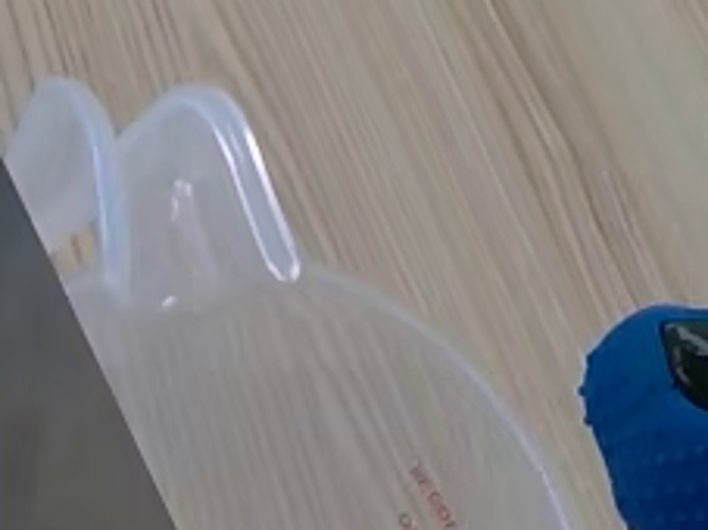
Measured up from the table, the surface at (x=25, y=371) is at 91 mm.
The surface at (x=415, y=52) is 0 mm above the table.
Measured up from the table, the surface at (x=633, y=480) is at 147 mm.
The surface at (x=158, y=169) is 77 mm above the table.
